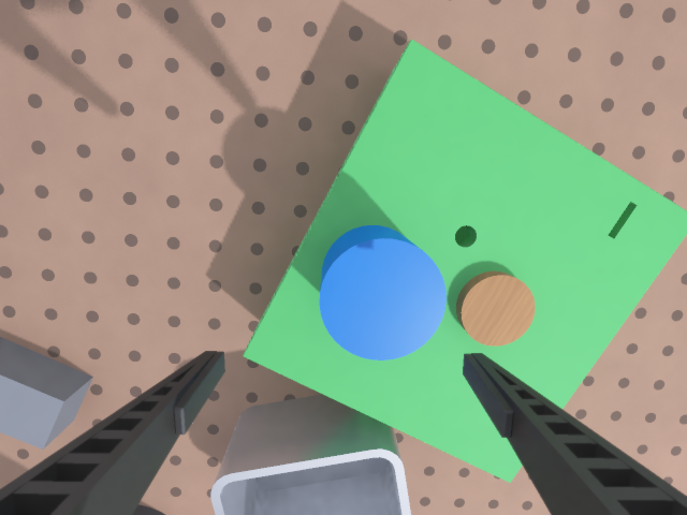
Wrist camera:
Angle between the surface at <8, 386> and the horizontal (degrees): 0
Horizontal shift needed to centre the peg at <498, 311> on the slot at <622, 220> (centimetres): 8.3
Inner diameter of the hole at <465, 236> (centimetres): 1.2
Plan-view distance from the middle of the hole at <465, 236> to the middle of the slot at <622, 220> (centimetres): 8.5
